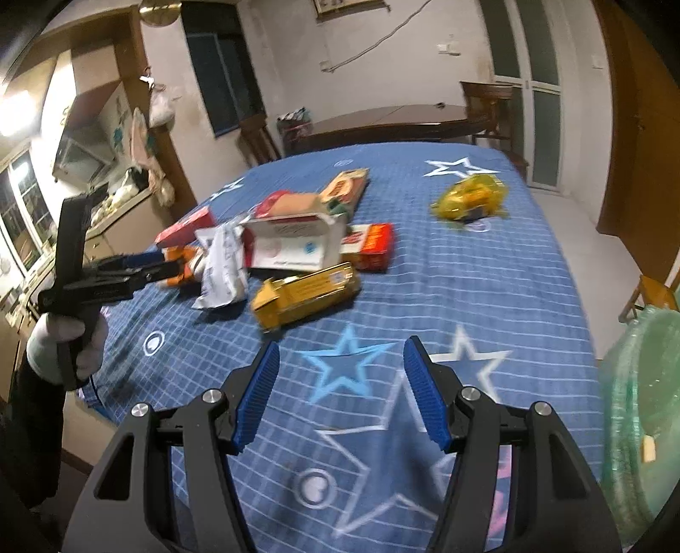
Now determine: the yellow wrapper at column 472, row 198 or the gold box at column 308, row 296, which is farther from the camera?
yellow wrapper
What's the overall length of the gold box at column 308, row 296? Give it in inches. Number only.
3.8
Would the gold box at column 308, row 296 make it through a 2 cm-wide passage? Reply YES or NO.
NO
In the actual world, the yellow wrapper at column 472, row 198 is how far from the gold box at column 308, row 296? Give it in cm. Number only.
22.8
